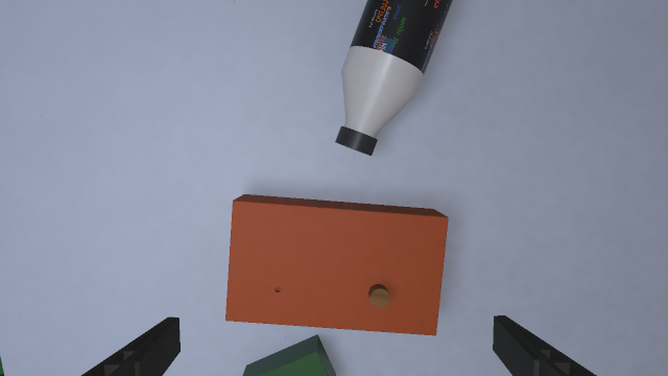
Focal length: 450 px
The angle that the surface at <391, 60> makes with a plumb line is 87°.
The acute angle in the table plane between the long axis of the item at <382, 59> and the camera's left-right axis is 69°.
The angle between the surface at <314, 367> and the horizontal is 0°.
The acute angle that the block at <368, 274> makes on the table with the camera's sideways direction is 5°.
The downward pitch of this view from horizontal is 85°.
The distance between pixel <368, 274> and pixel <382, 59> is 16 centimetres.
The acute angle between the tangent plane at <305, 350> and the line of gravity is 1°.
